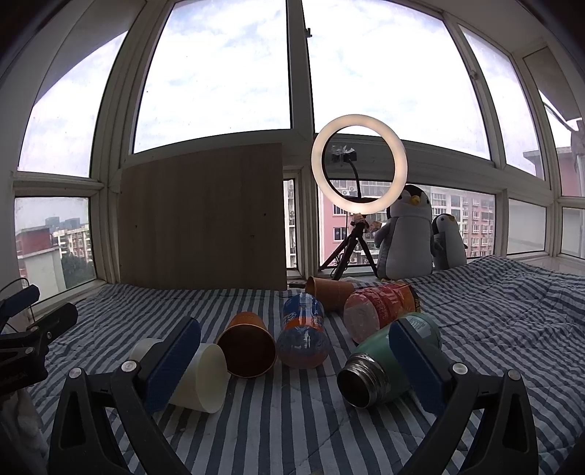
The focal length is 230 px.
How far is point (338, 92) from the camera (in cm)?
61.5
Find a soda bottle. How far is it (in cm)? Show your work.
Position in the image: (304, 336)
Edge pixels: (280, 331), (325, 331)
Apparent size = 325 - 280 = 45 px
True size ~ 5.4 cm
Distance = focal length * true size / apparent size = 230 * 5.4 / 45 = 27.6 cm
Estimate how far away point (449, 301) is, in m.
0.403
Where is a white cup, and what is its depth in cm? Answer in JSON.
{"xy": [205, 376], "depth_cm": 17.7}
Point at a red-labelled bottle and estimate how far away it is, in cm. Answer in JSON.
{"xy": [377, 311], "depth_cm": 27.2}
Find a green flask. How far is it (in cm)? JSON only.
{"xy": [380, 369], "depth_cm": 17.4}
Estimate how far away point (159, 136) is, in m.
0.611
